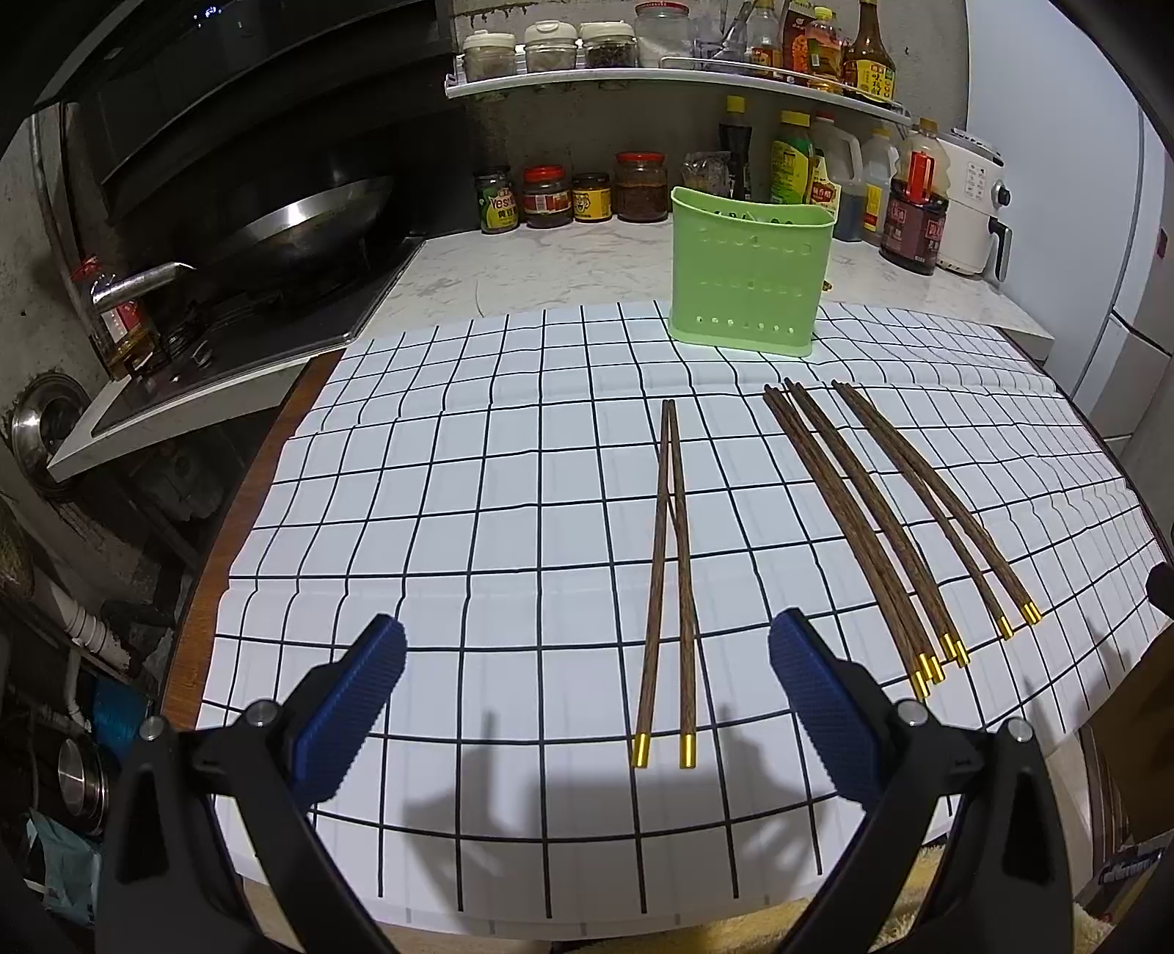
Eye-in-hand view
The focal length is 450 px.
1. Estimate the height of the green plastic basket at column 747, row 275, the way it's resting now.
0.13 m
